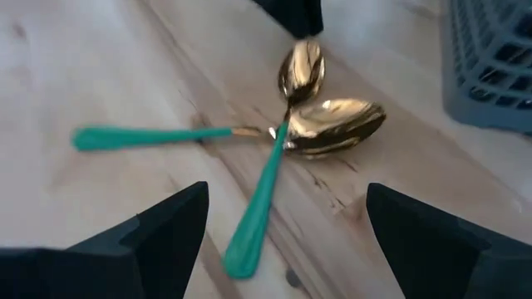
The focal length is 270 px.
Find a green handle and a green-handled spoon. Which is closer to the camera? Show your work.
Green handle: at (243, 252), depth ≈ 13.6 cm
Green-handled spoon: at (302, 71), depth ≈ 19.2 cm
Comparison: 13.6 < 19.2
Answer: green handle
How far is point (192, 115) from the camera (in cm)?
19.5
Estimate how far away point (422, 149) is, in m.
0.170
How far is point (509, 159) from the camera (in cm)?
16.3
